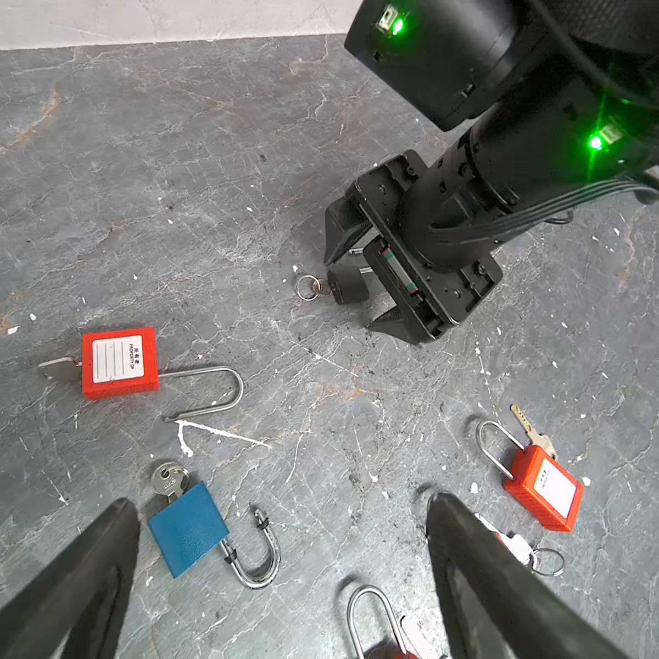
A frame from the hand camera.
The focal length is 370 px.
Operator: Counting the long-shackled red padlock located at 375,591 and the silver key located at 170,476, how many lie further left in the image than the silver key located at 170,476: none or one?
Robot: none
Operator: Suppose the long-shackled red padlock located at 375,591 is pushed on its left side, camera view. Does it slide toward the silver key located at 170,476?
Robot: no
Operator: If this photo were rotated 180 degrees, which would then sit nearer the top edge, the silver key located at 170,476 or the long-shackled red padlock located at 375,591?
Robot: the long-shackled red padlock
